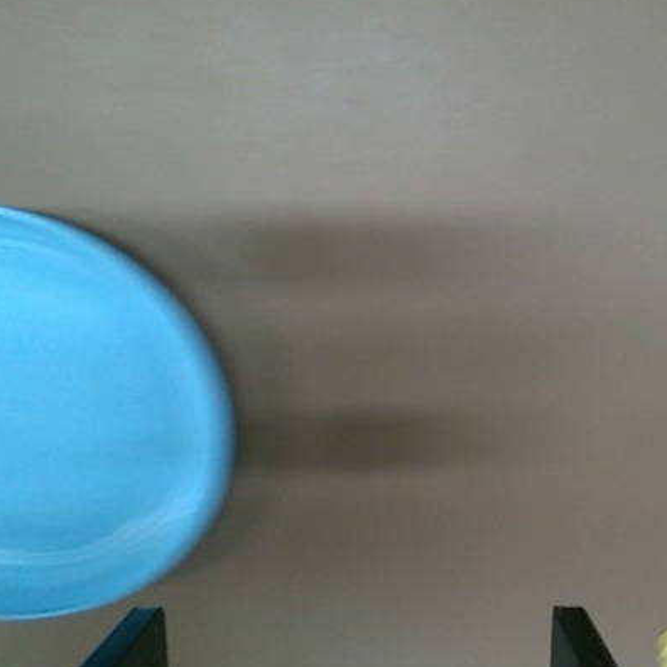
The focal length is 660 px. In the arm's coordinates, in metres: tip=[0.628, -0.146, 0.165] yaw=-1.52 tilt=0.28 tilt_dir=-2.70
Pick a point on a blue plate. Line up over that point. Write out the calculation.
Blue plate: at (9, 409)
Spot straight below the gripper: (342, 381)
Error right in the picture ≈ -0.157 m
Error up in the picture ≈ -0.003 m
Picture right, in the arm's axes = (cos(yaw), sin(yaw)) = (cos(-1.52), sin(-1.52)) = (0.051, -0.999)
Picture up, in the arm's axes = (-sin(yaw), cos(yaw)) = (0.999, 0.051)
Move = error right × picture right + error up × picture up = -0.157 × (0.051, -0.999) + (-0.003) × (0.999, 0.051) = (-0.011, 0.157) m
Target = tip + move = (0.628, -0.146) + (-0.011, 0.157) = (0.617, 0.011) m
Length of the move = √((-0.011)² + 0.157²) = 0.157 m
Already lined up (within 0.02 m)? 0.157 ≥ 0.02, so no
